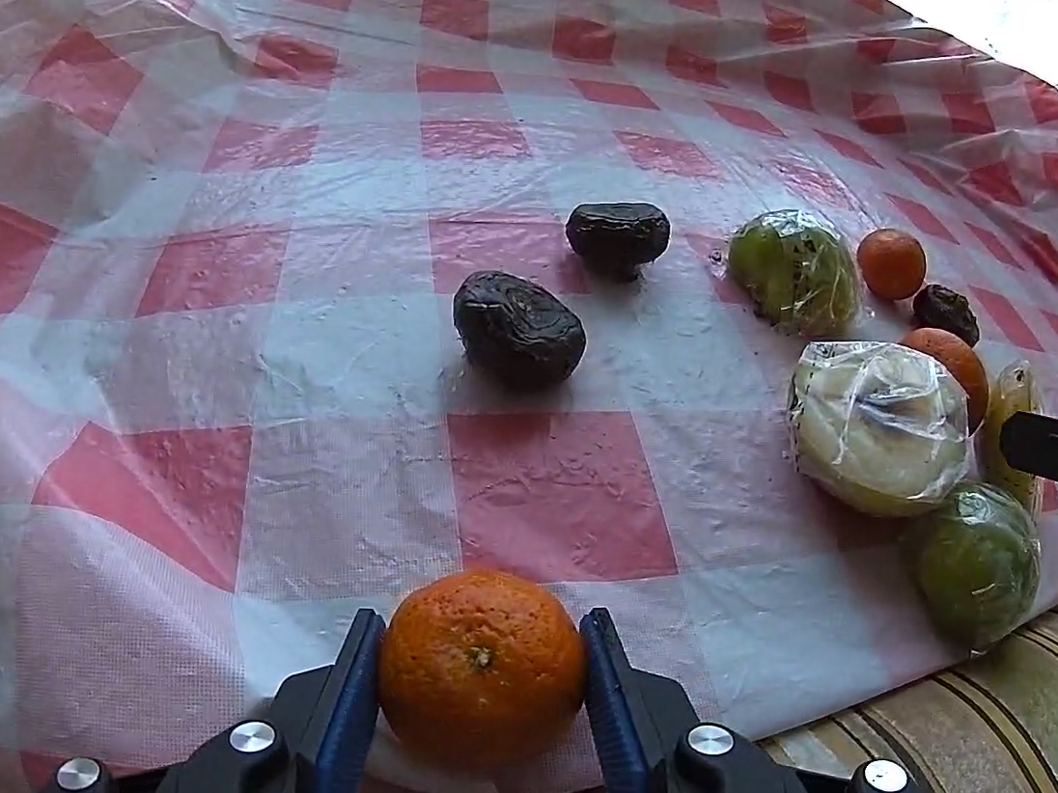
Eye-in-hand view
[INFO] object width the dark fruit at x=520, y=334: 1.6 inches
[INFO] distance camera to the dark fruit at x=520, y=334: 6.3 inches
[INFO] farther object (the green fruit at x=976, y=547 | the orange at x=483, y=665): the green fruit
[INFO] the red-and-white checked plastic cloth depth from viewpoint: 6.5 inches
